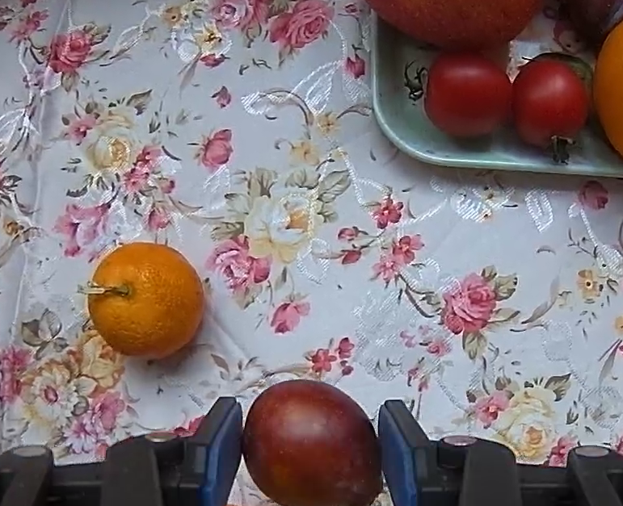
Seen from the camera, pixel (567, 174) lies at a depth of 23 centimetres.
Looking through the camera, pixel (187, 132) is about 24 centimetres away.
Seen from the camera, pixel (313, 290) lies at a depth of 23 centimetres.
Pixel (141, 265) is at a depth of 20 centimetres.
